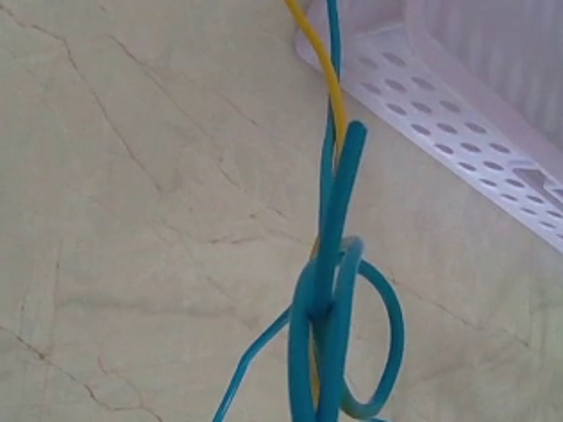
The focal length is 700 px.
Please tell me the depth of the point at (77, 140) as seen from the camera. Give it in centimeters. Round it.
23 cm
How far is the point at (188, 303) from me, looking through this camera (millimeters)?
258 mm
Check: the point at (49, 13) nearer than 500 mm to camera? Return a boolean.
true
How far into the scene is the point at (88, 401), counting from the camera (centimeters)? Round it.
24 cm
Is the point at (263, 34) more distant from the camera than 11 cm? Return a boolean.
true
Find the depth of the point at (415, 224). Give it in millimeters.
310 mm
